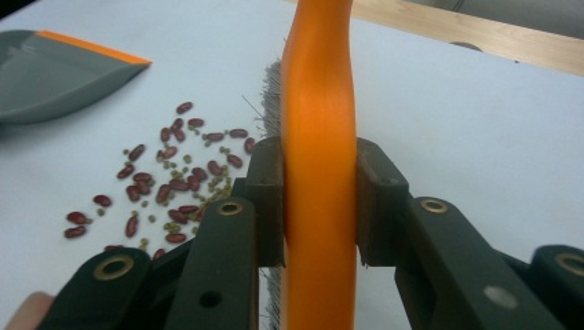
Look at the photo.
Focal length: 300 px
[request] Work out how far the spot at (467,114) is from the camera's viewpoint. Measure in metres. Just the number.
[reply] 0.262
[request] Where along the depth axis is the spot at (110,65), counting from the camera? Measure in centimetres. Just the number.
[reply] 32.6
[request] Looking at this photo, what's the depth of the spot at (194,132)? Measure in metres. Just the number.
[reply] 0.268
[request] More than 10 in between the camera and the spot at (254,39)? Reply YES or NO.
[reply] YES
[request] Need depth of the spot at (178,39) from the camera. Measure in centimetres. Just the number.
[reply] 35.2
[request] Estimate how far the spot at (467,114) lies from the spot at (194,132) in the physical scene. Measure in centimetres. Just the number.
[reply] 24.2
